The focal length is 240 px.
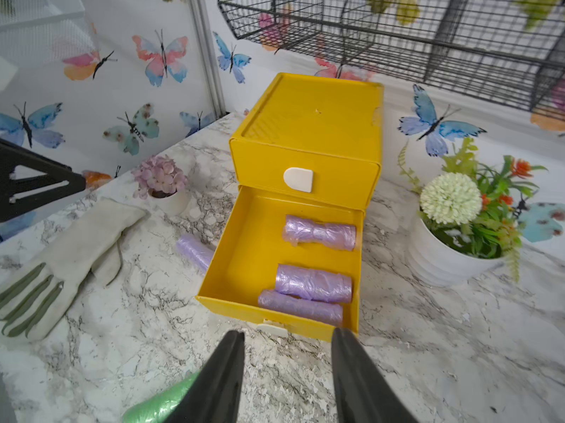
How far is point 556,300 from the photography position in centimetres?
39.1

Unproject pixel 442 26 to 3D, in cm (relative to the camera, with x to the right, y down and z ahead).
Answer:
(23.6, -25.4, 34.7)

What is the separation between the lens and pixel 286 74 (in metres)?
0.413

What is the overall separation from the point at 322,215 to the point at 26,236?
1.981ft

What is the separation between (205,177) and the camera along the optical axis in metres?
0.590

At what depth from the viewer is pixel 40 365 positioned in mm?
345

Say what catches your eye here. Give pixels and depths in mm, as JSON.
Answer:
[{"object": "open yellow drawer", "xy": [234, 257], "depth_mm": 356}]

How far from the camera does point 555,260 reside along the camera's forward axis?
43.6cm

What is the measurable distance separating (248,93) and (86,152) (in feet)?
1.453

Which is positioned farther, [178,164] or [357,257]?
[178,164]

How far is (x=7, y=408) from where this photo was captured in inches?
12.41

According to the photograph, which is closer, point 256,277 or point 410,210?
point 256,277

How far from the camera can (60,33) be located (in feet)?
1.127

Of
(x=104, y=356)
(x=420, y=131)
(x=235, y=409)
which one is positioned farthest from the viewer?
(x=420, y=131)

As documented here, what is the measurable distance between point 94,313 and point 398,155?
25.40 inches

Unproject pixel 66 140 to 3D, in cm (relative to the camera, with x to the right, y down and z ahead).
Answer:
(-50.0, -15.2, 54.4)

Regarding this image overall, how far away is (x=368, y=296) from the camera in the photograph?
1.315 ft

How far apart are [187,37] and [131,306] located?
0.634m
